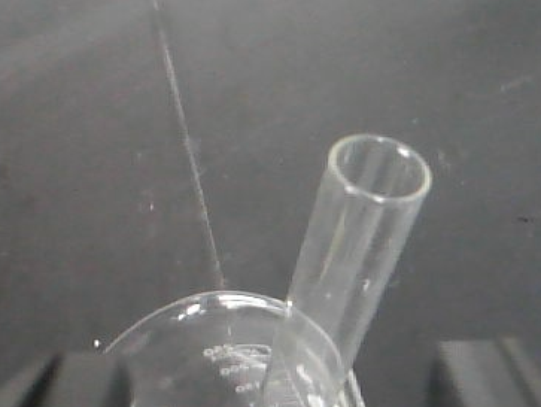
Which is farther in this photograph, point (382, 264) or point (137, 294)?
point (137, 294)

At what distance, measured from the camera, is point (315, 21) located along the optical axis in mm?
405

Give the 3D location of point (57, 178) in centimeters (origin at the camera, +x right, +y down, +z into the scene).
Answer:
(-11.4, -1.4, 39.6)

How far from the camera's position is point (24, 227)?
382 mm

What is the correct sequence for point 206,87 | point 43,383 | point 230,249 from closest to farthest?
1. point 43,383
2. point 230,249
3. point 206,87

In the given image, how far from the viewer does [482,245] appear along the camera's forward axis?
0.965 ft

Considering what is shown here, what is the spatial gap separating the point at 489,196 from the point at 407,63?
92mm

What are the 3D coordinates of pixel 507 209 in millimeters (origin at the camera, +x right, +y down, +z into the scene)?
(97, 2, 300)

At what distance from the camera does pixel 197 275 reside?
33.0 centimetres

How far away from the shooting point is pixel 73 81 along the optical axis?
17.39 inches

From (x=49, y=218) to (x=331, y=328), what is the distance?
27.0cm

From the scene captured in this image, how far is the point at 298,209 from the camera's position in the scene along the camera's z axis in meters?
0.33

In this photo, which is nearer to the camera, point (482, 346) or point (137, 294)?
point (482, 346)

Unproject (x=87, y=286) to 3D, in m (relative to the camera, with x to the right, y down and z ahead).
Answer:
(-0.085, 0.039, 0.345)

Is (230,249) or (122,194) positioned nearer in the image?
(230,249)

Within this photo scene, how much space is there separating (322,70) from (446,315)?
15.5cm

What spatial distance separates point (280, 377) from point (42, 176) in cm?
28.0

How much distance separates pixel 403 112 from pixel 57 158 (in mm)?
190

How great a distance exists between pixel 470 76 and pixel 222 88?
130 millimetres

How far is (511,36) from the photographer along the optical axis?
35.2cm

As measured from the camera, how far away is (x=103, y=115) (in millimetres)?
415

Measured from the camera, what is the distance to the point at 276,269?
1.044ft

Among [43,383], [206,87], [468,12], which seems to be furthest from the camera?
[206,87]
